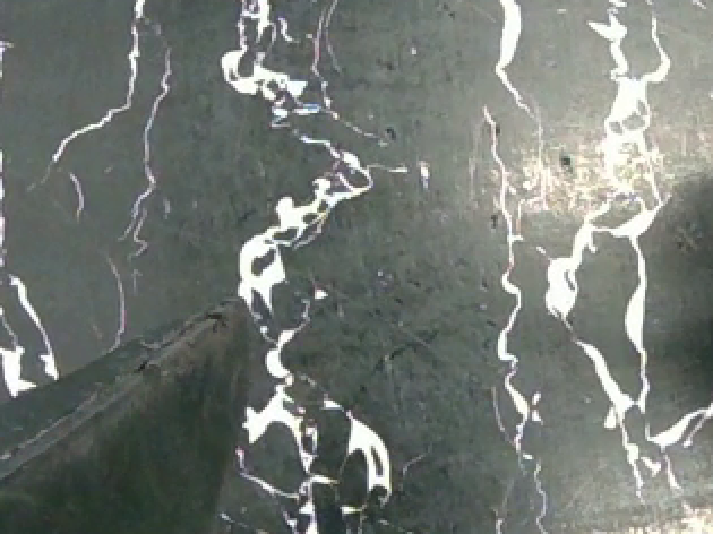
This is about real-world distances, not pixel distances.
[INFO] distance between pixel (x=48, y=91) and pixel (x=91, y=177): 0.035m
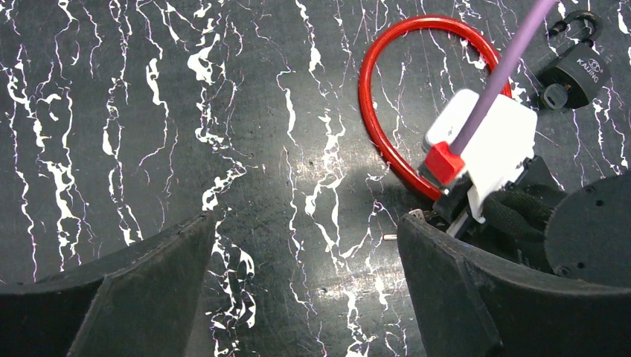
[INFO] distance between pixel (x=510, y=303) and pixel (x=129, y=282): 0.088m
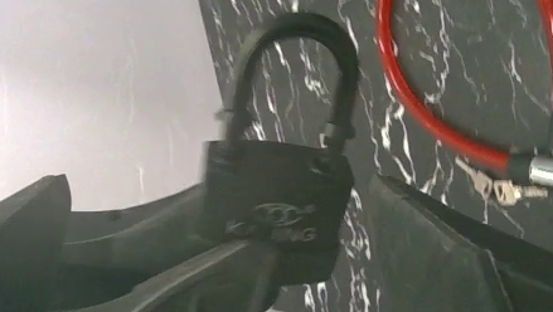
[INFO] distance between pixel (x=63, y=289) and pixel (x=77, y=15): 0.710m
